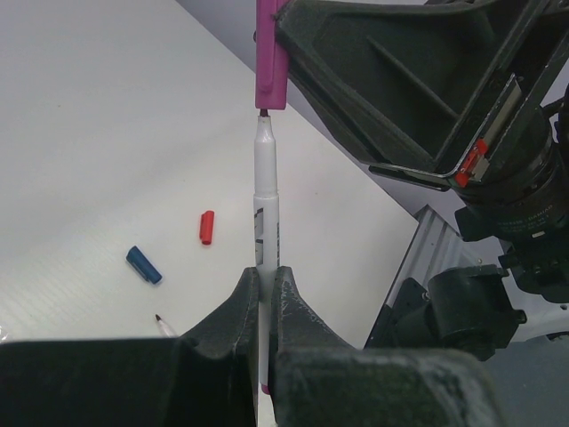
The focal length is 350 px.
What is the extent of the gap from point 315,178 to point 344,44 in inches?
16.94

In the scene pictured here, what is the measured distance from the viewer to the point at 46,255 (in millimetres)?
305

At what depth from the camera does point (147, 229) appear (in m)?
0.365

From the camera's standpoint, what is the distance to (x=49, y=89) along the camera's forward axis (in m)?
0.403

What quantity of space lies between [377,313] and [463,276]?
0.136 meters

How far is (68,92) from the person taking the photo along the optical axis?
41.3cm

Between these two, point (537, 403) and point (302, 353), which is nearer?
point (302, 353)

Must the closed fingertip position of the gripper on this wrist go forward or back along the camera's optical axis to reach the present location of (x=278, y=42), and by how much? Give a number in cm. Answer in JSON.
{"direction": "back", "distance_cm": 3.6}

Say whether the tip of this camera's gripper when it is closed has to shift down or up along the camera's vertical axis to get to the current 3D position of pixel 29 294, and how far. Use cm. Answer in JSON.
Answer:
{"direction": "down", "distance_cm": 3.9}

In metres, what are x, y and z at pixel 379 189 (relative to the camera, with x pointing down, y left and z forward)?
(-0.049, -0.162, 0.622)

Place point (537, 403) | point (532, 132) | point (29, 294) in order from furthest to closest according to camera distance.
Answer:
point (537, 403)
point (29, 294)
point (532, 132)

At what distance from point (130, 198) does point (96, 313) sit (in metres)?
0.130

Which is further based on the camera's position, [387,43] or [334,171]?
[334,171]

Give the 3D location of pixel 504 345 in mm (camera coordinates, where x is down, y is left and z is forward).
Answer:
(126, -210, 333)

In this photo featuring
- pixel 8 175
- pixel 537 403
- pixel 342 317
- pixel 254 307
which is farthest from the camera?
pixel 537 403

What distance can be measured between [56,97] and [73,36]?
12.7 cm

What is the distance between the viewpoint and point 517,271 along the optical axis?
24.5cm

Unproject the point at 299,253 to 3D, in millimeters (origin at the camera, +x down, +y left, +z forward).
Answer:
(48, -13, 447)

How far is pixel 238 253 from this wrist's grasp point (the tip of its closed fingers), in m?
0.261

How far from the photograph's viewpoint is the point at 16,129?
0.357 metres

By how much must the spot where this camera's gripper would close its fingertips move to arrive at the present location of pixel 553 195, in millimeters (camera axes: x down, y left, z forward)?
(-37, -155, 42)

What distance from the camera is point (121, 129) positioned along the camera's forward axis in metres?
0.422

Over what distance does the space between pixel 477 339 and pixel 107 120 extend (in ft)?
1.557

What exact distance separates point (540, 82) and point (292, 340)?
0.475 feet

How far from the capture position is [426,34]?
0.133m

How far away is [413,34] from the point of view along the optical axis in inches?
5.12

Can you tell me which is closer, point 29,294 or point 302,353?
point 302,353
